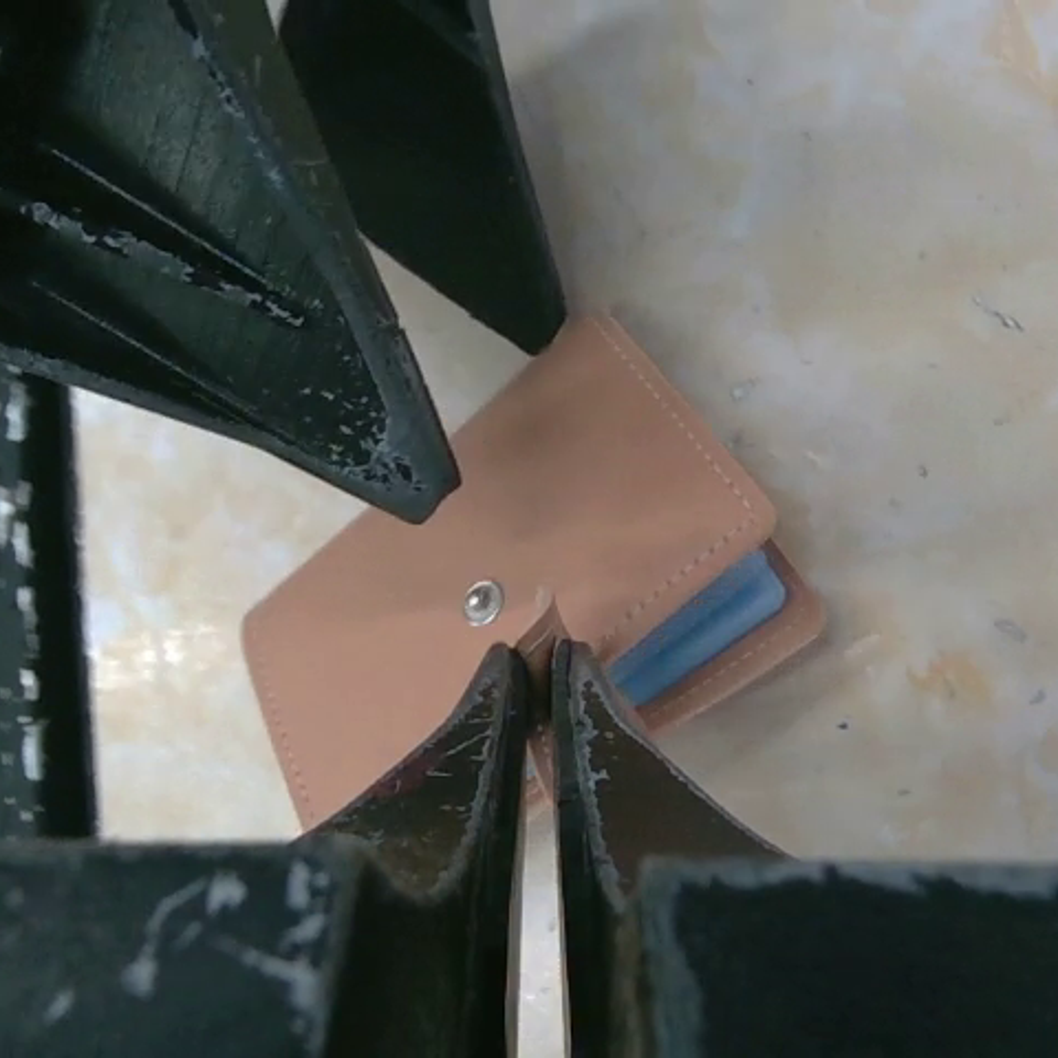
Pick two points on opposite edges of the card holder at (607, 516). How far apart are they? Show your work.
Actual size ≈ 10.8 cm
Edges: (302, 820), (726, 451)
Size in pixels = sqrt((726 - 302)^2 + (820 - 451)^2) = 562 px
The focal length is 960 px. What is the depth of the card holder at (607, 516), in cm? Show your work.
Depth = focal length * actual size / size in pixels = 960 * 10.8 / 562 = 18.4 cm
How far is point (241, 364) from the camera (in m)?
0.140
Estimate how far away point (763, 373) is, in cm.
20.1
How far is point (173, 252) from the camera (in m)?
0.129
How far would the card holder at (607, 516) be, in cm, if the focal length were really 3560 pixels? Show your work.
Depth = focal length * actual size / size in pixels = 3560 * 10.8 / 562 = 68.4 cm
